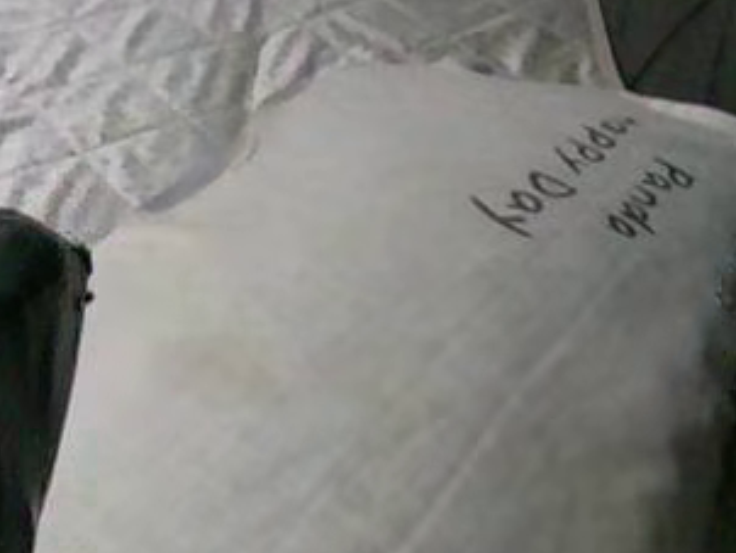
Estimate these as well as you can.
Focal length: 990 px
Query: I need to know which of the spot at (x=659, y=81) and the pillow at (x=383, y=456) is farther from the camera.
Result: The more distant is the spot at (x=659, y=81).
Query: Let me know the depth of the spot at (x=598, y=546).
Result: Depth: 33.9 cm.
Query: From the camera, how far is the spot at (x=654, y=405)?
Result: It's 38.6 cm away.
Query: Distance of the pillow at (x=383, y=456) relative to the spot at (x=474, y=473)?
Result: The distance is about 3.1 cm.
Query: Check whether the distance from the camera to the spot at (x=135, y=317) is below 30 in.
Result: Yes.
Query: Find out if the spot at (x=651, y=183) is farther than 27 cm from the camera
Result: Yes.
